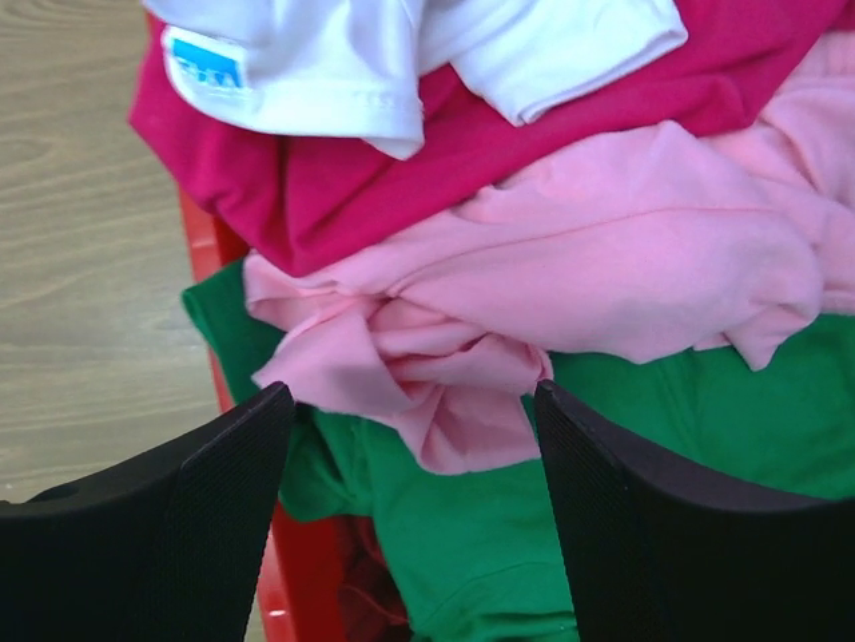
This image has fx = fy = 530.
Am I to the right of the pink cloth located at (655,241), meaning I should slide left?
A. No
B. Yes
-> A
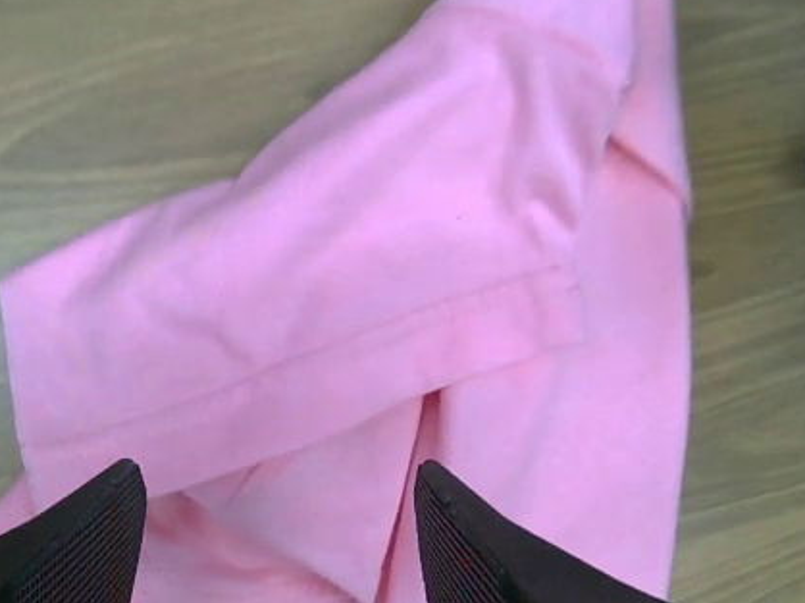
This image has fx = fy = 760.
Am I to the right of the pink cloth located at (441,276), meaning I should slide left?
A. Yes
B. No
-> B
